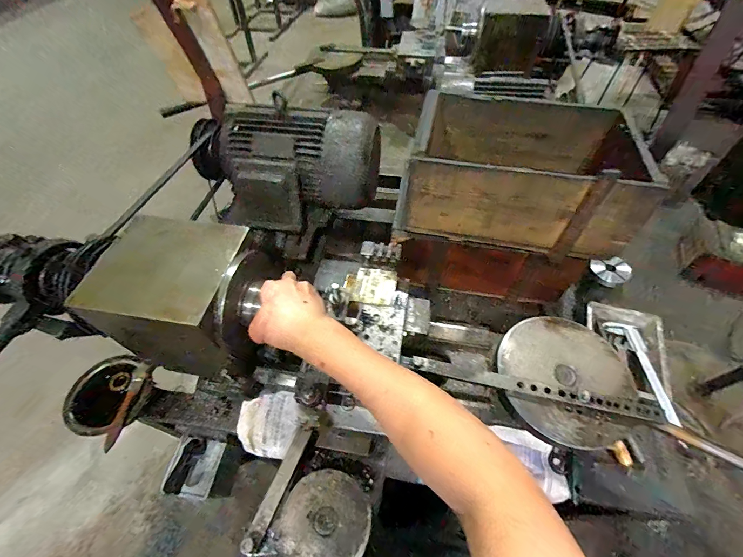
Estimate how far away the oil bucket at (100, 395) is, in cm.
58.9
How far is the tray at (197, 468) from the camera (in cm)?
59.6
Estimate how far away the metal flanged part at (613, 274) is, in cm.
64.9
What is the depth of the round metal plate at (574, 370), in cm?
48.8
